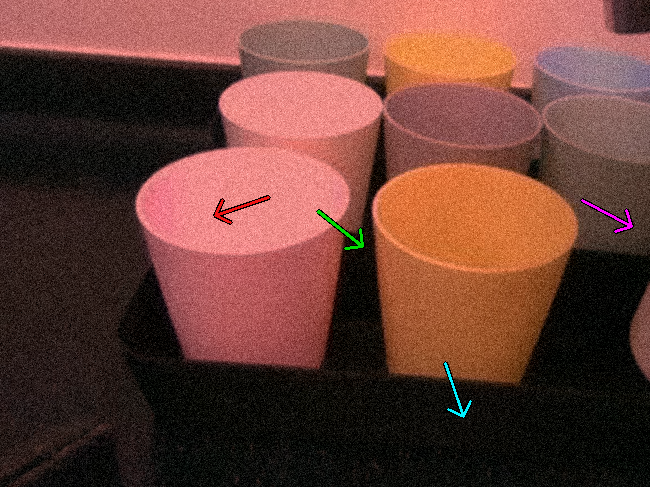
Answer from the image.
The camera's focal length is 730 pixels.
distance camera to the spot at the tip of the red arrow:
29.8 cm
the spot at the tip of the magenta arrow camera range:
31.6 cm
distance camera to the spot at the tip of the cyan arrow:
25.4 cm
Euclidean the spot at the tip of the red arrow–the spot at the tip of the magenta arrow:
18.3 cm
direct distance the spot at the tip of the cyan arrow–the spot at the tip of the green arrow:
9.7 cm
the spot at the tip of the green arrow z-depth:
32.2 cm
